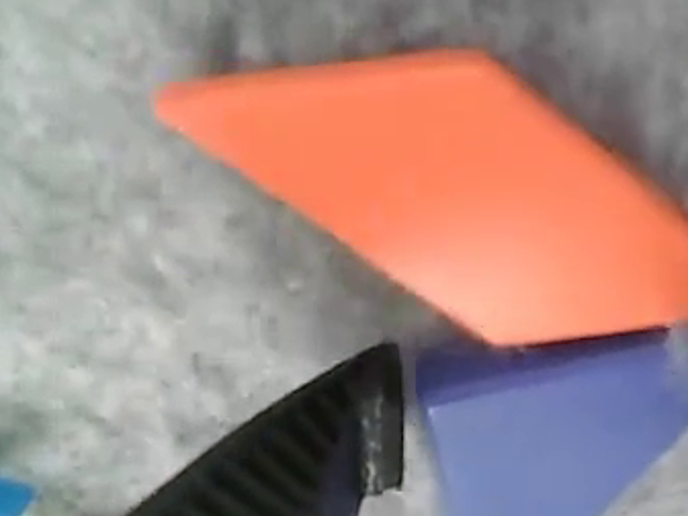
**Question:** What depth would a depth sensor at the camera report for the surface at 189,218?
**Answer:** 11.6 cm.

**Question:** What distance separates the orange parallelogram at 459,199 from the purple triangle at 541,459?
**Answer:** 3.8 cm.

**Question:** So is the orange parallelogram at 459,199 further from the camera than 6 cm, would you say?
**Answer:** Yes.

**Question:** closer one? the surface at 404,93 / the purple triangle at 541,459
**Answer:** The surface at 404,93.

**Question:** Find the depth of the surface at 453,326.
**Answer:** 11.9 cm.

